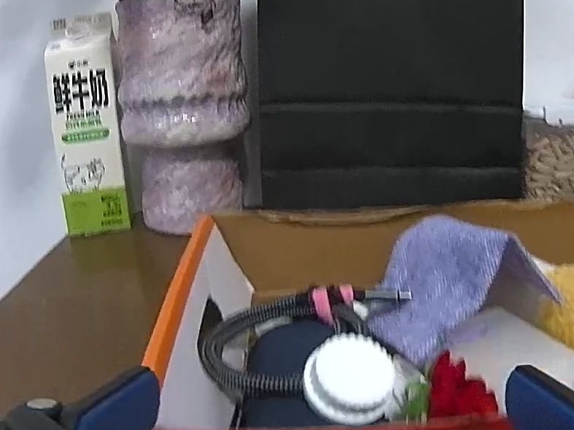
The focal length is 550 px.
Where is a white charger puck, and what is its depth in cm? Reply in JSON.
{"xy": [348, 378], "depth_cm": 23.0}
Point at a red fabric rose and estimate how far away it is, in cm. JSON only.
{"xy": [457, 394], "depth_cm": 20.5}
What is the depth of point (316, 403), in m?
0.228
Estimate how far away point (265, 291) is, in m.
0.402
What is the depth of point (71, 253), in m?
0.503
